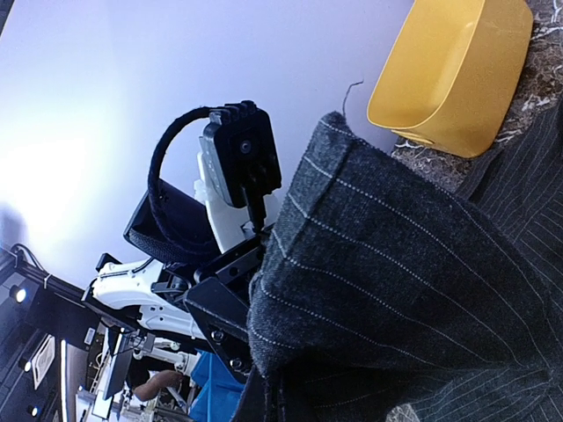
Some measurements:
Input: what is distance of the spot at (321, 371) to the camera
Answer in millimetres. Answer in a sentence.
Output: I'd say 94 mm.
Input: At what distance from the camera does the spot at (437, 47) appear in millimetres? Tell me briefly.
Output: 434 mm or so.
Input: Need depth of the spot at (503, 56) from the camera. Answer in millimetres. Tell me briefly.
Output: Roughly 265 mm from the viewpoint.
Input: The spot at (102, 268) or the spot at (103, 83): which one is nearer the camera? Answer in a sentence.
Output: The closer one is the spot at (102, 268).
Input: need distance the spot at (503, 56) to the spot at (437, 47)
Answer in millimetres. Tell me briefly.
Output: Around 199 mm.
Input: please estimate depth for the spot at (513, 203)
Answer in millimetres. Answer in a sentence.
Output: The spot at (513, 203) sits about 253 mm away.
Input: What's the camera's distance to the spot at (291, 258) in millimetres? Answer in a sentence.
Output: It's 80 mm away.
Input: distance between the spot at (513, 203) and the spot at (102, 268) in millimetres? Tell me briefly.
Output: Close to 568 mm.
